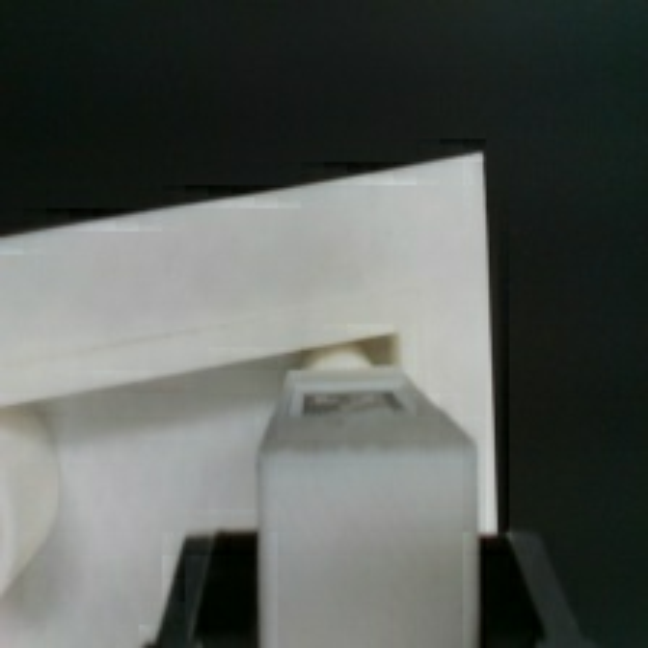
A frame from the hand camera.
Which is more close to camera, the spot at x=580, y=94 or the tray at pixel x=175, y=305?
The closer one is the tray at pixel x=175, y=305.
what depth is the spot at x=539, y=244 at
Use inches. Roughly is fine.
Its depth is about 6 in.
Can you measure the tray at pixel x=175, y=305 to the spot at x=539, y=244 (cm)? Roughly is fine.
Close to 12 cm.
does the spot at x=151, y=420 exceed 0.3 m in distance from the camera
nope
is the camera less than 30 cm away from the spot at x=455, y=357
yep
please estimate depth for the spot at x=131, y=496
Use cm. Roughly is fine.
About 16 cm from the camera.
